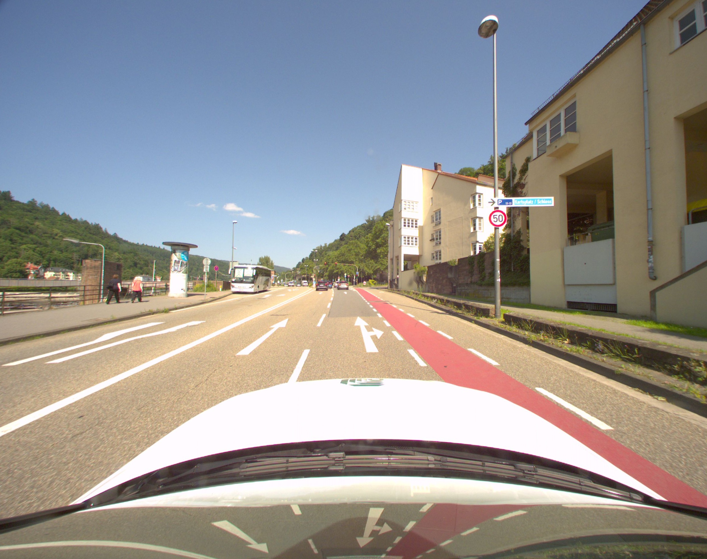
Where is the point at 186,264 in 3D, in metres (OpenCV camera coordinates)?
(-13.93, -1.10, 21.38)

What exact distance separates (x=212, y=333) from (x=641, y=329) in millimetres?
11137

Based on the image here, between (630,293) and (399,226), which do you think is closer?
(630,293)

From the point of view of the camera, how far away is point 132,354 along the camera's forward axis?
5531 mm

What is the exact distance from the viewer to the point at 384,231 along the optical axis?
254 ft

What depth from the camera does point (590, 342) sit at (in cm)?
491

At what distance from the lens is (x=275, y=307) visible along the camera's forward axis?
50.5 feet

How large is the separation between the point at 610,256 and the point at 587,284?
1281mm

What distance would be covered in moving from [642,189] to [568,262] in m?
3.38

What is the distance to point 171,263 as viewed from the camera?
822 inches

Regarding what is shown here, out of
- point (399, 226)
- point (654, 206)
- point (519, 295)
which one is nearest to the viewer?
point (654, 206)

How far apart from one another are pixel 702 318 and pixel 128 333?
15.4m

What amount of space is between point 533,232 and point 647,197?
16.2 ft

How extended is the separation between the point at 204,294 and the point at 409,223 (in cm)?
3125

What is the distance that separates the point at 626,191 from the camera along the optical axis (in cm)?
886

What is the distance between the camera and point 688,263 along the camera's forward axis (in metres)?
7.30

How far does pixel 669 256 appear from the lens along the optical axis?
303 inches

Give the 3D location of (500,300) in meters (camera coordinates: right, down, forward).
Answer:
(8.08, 1.29, 15.02)

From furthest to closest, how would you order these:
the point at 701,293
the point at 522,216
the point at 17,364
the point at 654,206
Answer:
the point at 522,216, the point at 654,206, the point at 701,293, the point at 17,364

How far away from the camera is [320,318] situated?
415 inches

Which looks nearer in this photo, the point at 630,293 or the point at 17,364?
the point at 17,364

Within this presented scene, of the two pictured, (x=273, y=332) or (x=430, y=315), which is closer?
(x=273, y=332)

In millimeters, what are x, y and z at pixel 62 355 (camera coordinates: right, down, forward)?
(-6390, 1657, 5710)
